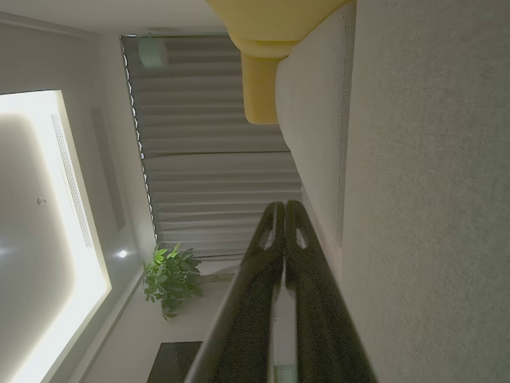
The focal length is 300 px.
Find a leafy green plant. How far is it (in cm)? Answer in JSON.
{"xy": [171, 278], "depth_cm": 347.6}
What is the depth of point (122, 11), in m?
2.203
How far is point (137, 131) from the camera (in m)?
3.797
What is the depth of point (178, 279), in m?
3.518
